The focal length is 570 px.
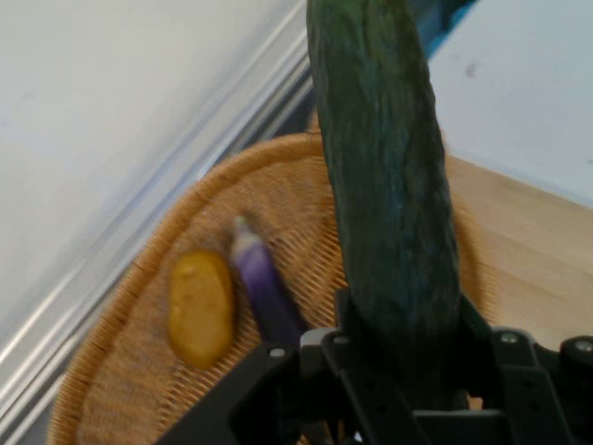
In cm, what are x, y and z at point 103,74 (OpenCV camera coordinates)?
(-17.7, -13.6, 52.5)

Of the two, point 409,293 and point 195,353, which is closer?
point 409,293

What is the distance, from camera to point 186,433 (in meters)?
0.103

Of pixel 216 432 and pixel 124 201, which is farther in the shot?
pixel 124 201

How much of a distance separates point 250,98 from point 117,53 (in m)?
0.139

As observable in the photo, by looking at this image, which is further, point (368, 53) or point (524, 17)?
point (524, 17)

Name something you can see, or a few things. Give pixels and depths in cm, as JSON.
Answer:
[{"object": "purple eggplant", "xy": [264, 290], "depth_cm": 44.7}, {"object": "long dark green cucumber", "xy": [386, 177], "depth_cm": 13.9}, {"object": "woven basket", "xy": [119, 375], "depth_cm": 45.5}]

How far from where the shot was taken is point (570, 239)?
1.376ft

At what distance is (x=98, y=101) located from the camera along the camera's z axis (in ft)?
1.745

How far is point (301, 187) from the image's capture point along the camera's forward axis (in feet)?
1.547

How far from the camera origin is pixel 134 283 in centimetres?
44.5

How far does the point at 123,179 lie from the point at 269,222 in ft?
0.620

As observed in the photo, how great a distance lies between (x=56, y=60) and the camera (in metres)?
0.495

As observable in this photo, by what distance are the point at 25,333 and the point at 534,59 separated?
52.6cm

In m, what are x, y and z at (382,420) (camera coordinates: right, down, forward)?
(0.015, 0.035, 0.100)

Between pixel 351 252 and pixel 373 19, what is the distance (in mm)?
58

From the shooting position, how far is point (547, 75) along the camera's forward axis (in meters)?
0.486

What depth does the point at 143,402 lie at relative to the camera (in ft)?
1.513
